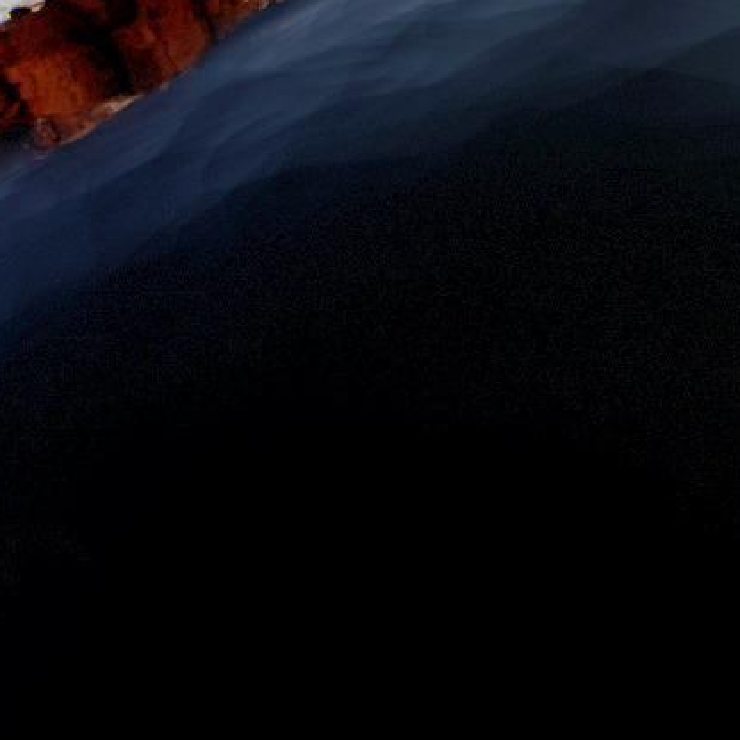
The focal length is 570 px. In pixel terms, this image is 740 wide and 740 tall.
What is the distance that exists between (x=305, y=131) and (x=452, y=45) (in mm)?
4607

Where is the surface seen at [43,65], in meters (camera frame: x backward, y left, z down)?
(-22.48, 13.82, -12.94)

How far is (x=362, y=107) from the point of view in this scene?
43.2ft

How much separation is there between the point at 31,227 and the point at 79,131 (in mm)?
5158

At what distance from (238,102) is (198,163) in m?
2.99

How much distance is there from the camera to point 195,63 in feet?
59.3

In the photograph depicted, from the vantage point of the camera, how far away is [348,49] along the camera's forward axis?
51.5ft

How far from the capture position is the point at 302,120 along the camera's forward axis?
44.3 ft

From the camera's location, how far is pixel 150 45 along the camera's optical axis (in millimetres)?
20646

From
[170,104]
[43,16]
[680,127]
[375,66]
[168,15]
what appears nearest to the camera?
[680,127]

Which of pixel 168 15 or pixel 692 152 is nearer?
pixel 692 152

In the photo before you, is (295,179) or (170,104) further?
(170,104)

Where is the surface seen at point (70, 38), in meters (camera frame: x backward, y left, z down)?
(-24.27, 13.69, -15.18)

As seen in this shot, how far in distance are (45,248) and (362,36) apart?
10616 mm

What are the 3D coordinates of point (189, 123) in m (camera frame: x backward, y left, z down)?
(-15.03, 5.00, -6.83)

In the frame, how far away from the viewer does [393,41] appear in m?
15.3

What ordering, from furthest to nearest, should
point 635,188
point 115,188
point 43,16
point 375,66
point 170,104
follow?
1. point 43,16
2. point 170,104
3. point 375,66
4. point 115,188
5. point 635,188

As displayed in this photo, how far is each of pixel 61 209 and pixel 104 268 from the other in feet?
12.0

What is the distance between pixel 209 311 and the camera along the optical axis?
9.74m

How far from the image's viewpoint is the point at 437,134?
38.1 feet

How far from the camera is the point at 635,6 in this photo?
43.4 feet

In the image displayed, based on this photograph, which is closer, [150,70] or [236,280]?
[236,280]

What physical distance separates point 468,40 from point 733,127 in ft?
23.7
